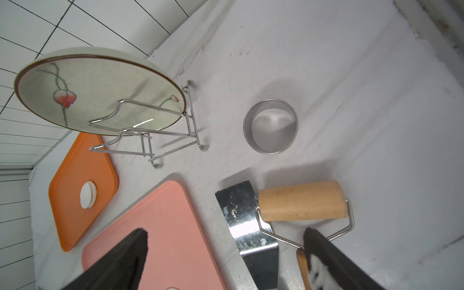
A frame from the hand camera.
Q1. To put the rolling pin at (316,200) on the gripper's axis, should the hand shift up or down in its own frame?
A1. down

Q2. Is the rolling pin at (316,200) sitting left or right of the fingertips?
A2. right

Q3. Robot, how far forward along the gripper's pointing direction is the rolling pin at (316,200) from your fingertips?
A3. 7.1 centimetres

